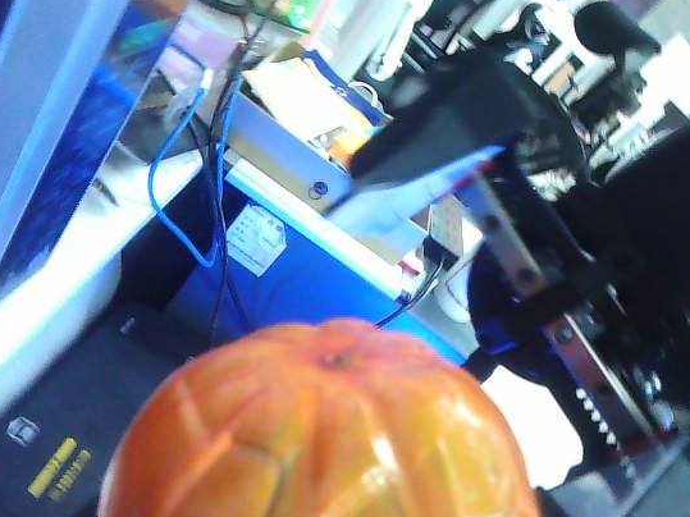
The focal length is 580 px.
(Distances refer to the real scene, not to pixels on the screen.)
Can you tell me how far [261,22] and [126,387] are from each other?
1.789 ft

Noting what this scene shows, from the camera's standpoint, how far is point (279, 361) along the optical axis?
3.65 inches

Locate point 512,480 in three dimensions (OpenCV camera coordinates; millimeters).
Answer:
(24, 32, 83)

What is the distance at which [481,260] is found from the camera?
19.7cm

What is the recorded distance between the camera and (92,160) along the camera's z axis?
1.171 feet

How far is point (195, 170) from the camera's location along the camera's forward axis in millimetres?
684

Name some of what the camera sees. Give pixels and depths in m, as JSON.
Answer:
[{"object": "bright ribbed orange fruit", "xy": [319, 460], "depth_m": 0.076}]

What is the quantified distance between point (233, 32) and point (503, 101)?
714 mm

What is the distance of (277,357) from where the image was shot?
94 millimetres

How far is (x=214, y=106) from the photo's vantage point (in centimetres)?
71.4

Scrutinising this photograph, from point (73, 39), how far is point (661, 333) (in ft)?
0.828

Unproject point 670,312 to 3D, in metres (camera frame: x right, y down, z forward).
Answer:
(0.098, 0.016, 0.170)

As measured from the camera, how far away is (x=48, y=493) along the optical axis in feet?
1.950

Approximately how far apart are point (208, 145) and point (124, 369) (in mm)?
293

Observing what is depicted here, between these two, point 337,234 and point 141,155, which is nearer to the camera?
point 141,155

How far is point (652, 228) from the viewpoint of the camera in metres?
0.168

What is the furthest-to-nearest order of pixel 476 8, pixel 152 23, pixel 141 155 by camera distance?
pixel 476 8 > pixel 141 155 > pixel 152 23

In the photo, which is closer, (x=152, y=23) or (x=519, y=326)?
(x=519, y=326)
